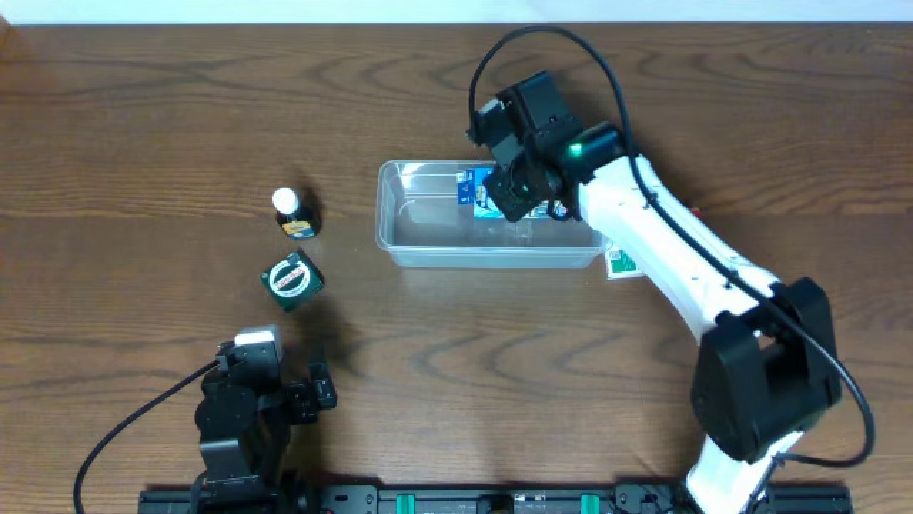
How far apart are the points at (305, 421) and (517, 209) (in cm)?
34.5
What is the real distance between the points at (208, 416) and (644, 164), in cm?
45.1
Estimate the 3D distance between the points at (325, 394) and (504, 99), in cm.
38.5
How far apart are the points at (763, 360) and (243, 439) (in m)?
0.445
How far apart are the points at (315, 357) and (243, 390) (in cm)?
13.6
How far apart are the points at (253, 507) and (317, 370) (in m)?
0.170
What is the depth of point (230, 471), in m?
0.592
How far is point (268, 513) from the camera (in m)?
0.595
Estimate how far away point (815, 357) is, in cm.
46.8
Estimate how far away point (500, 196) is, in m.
0.759
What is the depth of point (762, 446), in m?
0.488
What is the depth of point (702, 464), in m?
0.632
